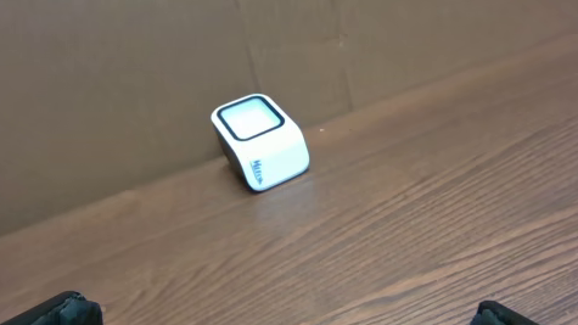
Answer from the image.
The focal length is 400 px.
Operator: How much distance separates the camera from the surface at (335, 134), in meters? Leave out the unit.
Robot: 0.611
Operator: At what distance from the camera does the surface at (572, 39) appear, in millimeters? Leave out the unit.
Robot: 735
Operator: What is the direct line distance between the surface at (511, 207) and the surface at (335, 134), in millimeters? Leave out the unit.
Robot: 290
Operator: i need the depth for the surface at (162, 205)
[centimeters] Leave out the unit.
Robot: 53.8
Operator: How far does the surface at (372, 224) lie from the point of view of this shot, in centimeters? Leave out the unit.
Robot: 39.6
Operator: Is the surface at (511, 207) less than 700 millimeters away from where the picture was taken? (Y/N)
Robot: Y
